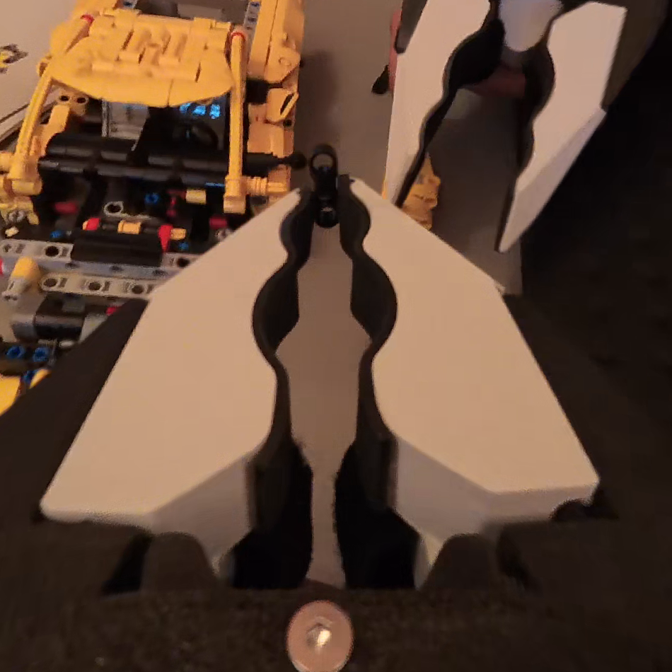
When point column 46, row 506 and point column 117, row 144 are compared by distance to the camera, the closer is point column 46, row 506.
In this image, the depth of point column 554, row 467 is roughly 72 mm.
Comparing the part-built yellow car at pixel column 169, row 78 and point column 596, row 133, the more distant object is point column 596, row 133.
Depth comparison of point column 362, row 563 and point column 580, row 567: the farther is point column 362, row 563.
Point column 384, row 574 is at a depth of 196 mm.
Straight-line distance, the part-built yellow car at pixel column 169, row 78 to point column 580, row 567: 211 mm.
